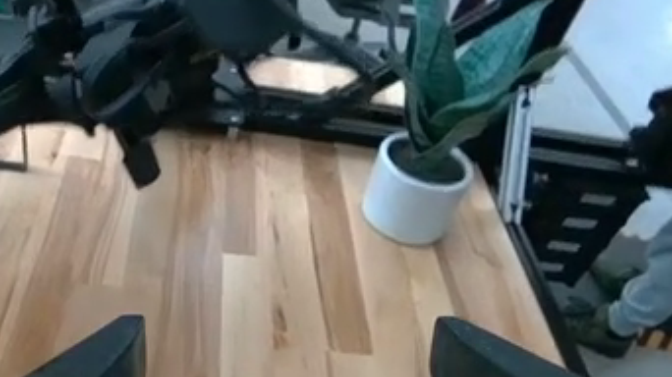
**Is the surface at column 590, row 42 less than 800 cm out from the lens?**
Yes.

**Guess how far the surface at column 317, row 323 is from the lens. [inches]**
Roughly 22.0 in from the viewpoint.

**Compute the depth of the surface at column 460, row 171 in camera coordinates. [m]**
That's 0.668 m.

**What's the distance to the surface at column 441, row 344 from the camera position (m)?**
About 0.106 m.

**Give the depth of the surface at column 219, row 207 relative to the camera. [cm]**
Somewhere near 63.9 cm.

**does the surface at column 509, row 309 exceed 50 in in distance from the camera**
No.

